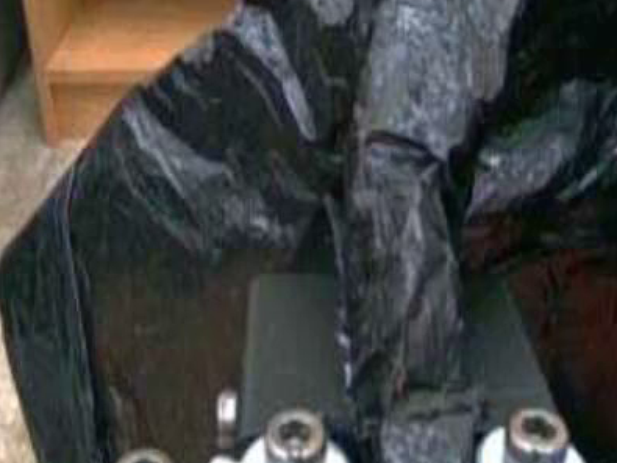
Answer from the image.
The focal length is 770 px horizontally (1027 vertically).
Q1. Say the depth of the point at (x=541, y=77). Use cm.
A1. The distance between the lens and the point at (x=541, y=77) is 17 cm.

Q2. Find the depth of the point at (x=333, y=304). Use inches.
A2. The point at (x=333, y=304) sits 5 in from the camera.

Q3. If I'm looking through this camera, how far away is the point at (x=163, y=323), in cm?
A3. The distance from the camera to the point at (x=163, y=323) is 15 cm.

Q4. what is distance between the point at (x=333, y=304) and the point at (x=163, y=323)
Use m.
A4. The 3D distance between the point at (x=333, y=304) and the point at (x=163, y=323) comes to 0.05 m.

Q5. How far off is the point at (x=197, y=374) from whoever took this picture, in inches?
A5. The point at (x=197, y=374) appears at a camera distance of 6 in.

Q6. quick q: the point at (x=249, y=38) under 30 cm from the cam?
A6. Yes

